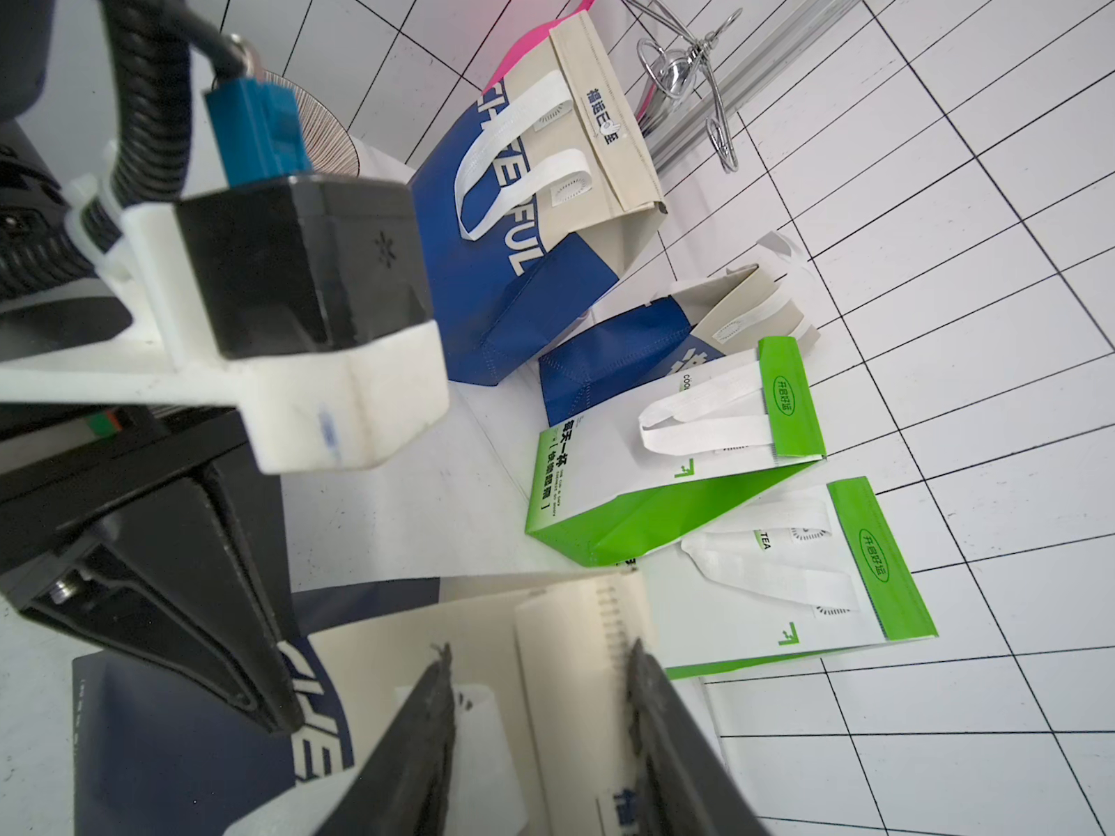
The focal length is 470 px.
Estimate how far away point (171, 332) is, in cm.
8.6
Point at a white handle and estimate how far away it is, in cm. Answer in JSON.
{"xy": [546, 99], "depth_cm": 37.0}
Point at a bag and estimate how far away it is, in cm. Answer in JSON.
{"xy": [537, 187], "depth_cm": 34.8}
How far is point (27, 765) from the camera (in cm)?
20.8
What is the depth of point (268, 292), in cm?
8.2
